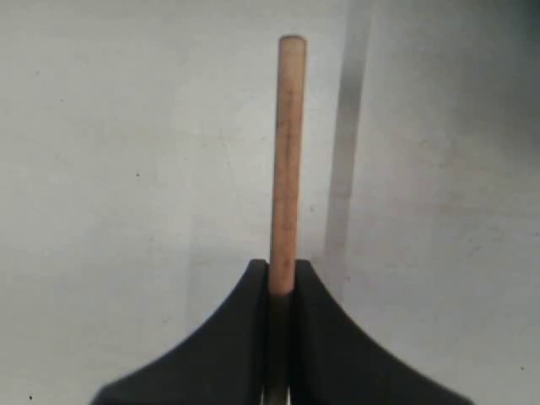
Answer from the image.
the spot at pixel (40, 99) to the spot at pixel (384, 209) depth separation (cm) ... 2.8
closest between the spot at pixel (154, 267) and the spot at pixel (389, 244) ... spot at pixel (389, 244)
the spot at pixel (327, 121) depth estimate (cm) ... 12.4
front-most of the spot at pixel (139, 95), the spot at pixel (291, 385) ... spot at pixel (291, 385)
